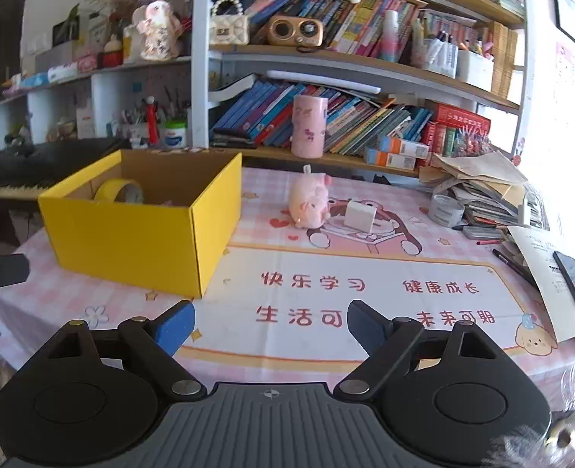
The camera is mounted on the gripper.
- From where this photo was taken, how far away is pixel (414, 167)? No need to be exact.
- 75 cm
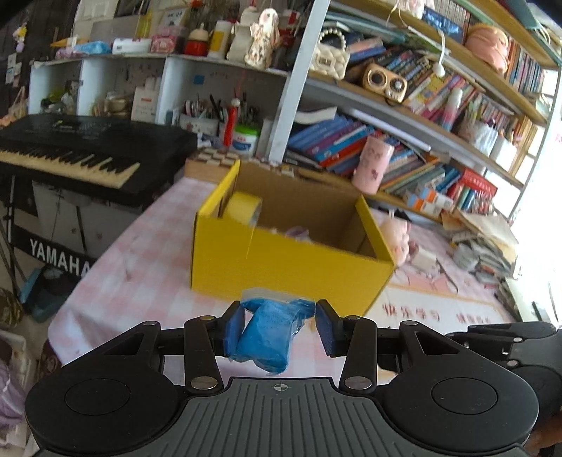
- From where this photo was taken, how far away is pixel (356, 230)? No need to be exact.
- 44 cm
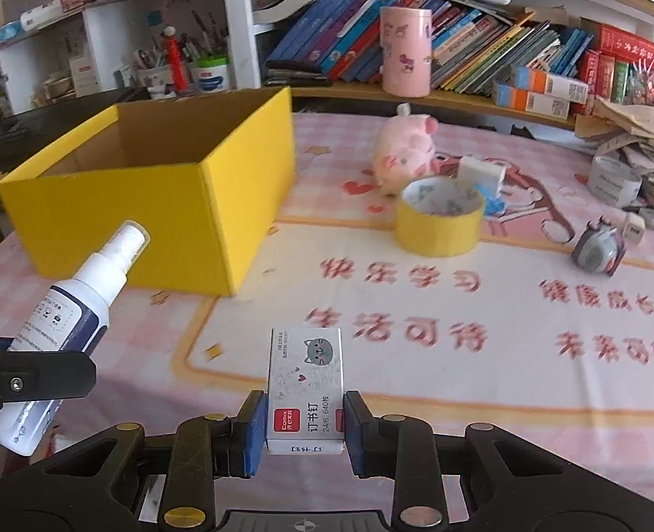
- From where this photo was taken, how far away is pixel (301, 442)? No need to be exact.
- 12 cm
